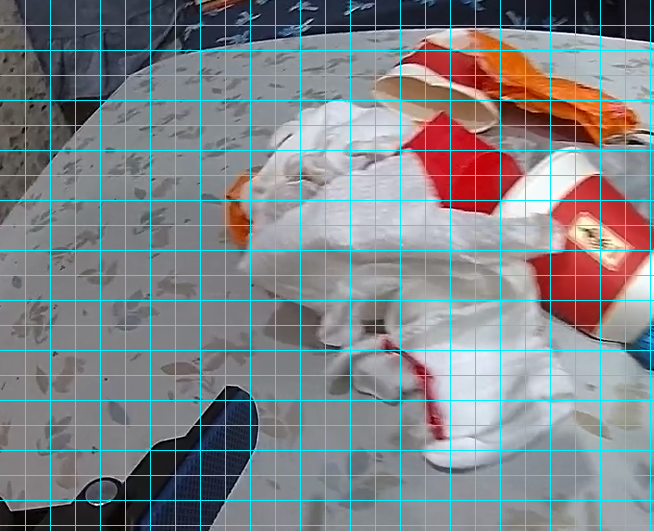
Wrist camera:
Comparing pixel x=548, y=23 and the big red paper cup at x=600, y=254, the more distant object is pixel x=548, y=23.
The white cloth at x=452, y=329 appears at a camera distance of 18.0 cm.
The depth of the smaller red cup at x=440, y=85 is 30.6 cm.
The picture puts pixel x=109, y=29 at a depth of 77.4 cm.
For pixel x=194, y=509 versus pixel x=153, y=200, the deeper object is pixel x=153, y=200.
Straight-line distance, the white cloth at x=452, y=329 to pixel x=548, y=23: 69.9 cm.
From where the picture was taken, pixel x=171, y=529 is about 7.6 cm away.
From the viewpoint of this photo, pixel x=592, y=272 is 18.7 cm away.
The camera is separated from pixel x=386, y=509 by 17.4 cm.
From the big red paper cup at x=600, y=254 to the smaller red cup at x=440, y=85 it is 17.3 cm.
